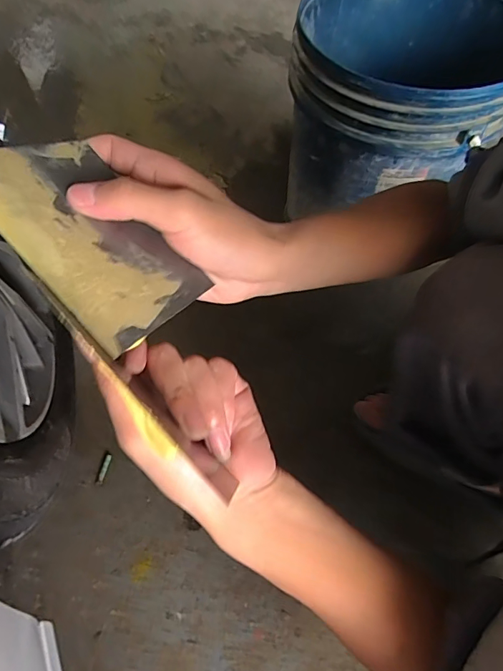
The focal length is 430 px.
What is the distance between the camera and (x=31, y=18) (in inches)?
49.77

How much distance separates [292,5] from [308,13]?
2.776 feet

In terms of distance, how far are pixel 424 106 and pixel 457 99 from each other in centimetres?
3.5

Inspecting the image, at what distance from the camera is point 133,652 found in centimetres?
54.8

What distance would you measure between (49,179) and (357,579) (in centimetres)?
29.6

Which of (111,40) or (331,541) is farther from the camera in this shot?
(111,40)

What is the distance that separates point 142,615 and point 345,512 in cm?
31.0

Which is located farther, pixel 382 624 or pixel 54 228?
pixel 382 624

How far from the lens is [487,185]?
0.319 m

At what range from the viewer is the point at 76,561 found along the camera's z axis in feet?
1.948

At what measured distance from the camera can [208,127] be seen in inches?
40.69

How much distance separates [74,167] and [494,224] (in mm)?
284

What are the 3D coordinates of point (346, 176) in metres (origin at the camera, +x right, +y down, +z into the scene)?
(0.139, -0.235, 0.641)

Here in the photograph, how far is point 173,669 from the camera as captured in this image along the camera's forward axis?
21.33 inches

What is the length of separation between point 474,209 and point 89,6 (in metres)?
1.452

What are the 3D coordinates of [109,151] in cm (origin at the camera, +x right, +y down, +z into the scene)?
(-8.4, -10.9, 25.1)

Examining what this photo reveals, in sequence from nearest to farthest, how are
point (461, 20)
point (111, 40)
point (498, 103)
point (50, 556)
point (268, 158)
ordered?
point (498, 103)
point (50, 556)
point (461, 20)
point (268, 158)
point (111, 40)

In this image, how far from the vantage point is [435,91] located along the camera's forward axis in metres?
0.492

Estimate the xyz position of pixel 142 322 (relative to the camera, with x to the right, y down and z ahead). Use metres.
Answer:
(-0.055, -0.006, 0.214)

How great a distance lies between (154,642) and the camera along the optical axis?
0.552 metres

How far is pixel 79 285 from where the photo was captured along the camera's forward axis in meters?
0.208

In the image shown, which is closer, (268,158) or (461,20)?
(461,20)

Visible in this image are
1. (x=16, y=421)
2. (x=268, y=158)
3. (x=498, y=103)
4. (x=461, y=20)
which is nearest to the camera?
(x=16, y=421)
